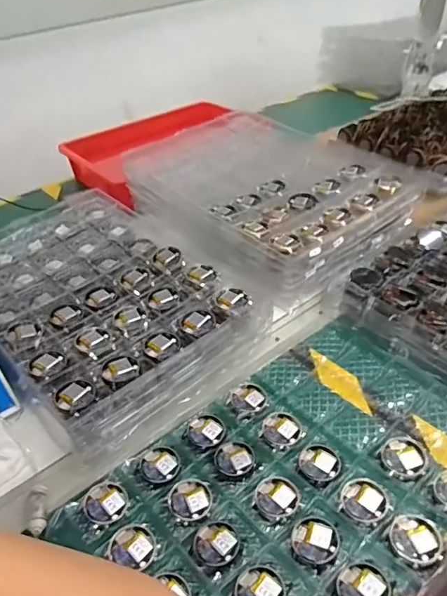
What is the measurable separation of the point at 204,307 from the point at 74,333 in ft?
0.548

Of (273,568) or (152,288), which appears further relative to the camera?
(152,288)

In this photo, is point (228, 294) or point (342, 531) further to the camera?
point (228, 294)

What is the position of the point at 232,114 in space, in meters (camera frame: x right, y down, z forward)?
(0.018, -0.369, 0.980)

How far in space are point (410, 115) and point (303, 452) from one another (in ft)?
2.909

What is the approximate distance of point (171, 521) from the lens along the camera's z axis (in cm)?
43.1

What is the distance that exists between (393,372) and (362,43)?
1265 mm

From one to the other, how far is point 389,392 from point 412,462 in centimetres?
10.5

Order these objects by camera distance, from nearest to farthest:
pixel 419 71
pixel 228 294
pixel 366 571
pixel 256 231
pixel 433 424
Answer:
pixel 366 571 < pixel 433 424 < pixel 228 294 < pixel 256 231 < pixel 419 71

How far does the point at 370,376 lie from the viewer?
1.881 feet

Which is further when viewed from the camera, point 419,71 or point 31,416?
point 419,71

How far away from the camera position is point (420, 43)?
131.1 centimetres

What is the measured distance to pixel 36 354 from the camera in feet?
1.753

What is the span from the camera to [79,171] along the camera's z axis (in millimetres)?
1092

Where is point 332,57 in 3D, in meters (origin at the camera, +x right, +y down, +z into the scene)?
(0.345, -0.756, 1.555)

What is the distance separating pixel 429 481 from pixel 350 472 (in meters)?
0.079

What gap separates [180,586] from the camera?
0.377 m

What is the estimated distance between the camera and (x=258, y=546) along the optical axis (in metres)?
0.408

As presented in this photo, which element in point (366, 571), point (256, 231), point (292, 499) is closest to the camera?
point (366, 571)

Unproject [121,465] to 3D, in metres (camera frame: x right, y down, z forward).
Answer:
(-0.115, 0.190, 0.486)

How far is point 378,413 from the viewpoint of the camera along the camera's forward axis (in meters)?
0.530

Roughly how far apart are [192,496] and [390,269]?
17.38 inches

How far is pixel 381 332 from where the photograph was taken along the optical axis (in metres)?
0.612
